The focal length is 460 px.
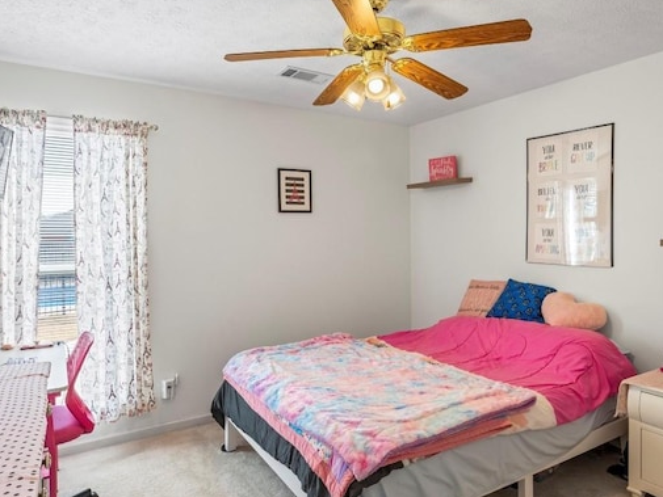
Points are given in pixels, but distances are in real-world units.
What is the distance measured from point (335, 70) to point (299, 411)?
7.14 feet

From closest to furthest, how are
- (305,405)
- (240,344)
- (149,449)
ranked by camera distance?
(305,405)
(149,449)
(240,344)

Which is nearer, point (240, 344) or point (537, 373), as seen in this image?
point (537, 373)

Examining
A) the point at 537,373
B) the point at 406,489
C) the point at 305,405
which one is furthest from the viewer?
the point at 537,373

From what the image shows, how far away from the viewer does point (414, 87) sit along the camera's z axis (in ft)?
11.3

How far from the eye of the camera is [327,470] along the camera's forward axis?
192 centimetres

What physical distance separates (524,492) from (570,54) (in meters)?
2.55

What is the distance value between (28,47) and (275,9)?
5.21 ft

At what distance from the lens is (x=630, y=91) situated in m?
2.93

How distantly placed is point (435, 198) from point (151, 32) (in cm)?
287

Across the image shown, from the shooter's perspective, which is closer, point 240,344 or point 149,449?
point 149,449

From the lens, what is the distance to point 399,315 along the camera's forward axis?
15.4 ft

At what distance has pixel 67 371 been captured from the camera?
7.37ft

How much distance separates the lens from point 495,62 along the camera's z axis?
2.95 m

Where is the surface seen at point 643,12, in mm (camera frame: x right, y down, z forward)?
(1594, -1206, 2269)

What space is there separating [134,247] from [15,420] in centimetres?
200

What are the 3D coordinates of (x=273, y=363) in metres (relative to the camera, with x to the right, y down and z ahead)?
(-0.36, 0.72, 2.89)

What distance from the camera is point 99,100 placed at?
3.21 m

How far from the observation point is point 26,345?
2835mm

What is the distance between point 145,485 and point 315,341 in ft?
4.56

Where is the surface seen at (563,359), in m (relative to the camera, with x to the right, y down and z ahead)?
(1.39, 0.67, 2.72)

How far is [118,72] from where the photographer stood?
3.15 metres

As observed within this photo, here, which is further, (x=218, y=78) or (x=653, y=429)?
(x=218, y=78)
